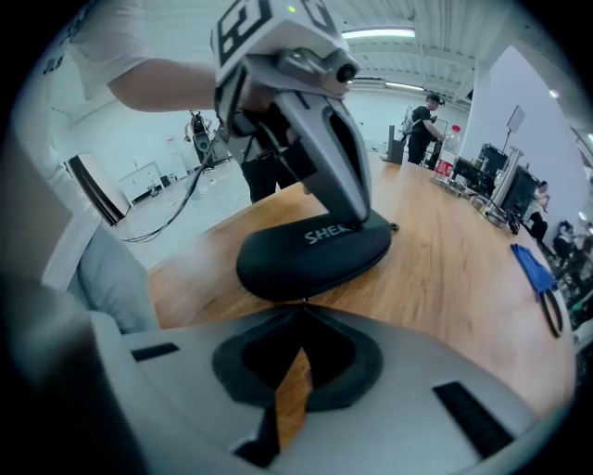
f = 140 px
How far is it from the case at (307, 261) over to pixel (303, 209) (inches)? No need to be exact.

Around 5 in, point to point.

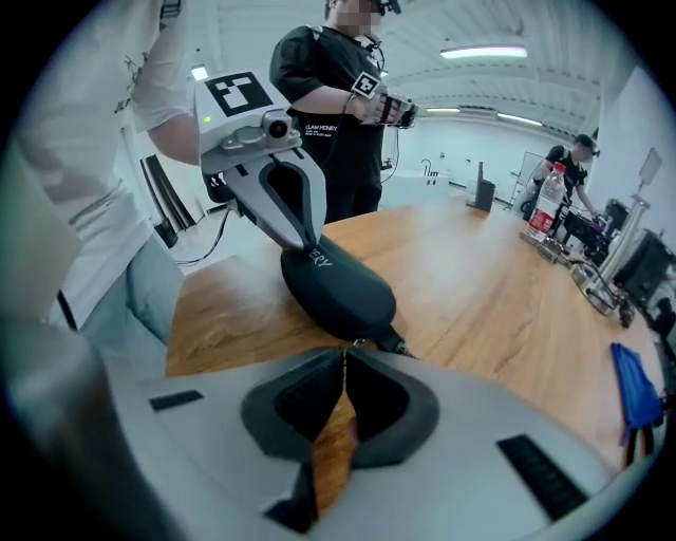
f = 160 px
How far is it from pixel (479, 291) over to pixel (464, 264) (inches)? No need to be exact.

Around 2 in, point to point.

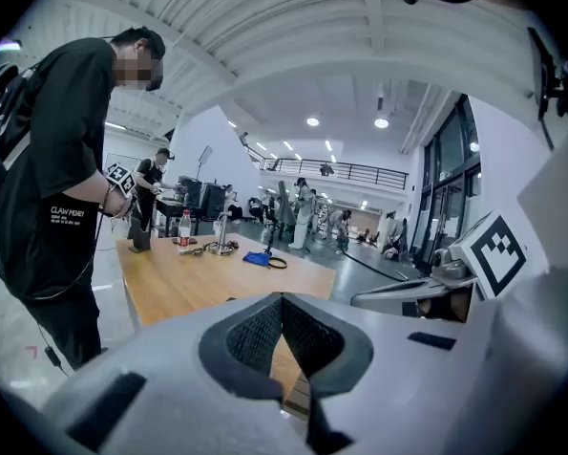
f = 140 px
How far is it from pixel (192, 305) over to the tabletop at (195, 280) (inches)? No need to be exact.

Around 6 in, point to point.

